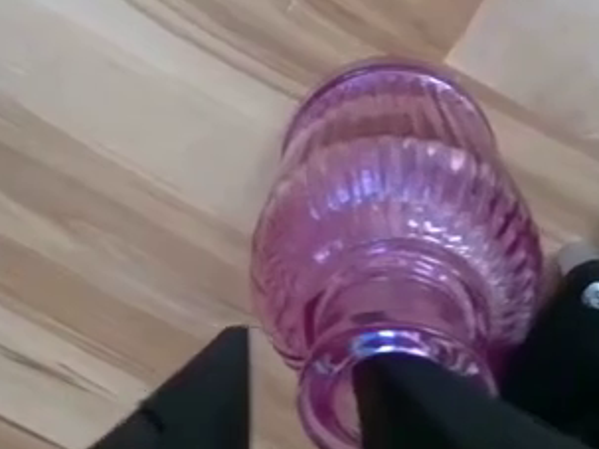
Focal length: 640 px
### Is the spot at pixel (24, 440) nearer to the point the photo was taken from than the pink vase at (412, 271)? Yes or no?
no

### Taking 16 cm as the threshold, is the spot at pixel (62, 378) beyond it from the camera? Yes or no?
yes

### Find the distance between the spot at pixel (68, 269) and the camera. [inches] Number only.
9.6

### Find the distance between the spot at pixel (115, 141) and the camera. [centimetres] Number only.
22.3

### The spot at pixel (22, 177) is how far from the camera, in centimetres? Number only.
23.1

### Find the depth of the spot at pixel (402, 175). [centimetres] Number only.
11.6

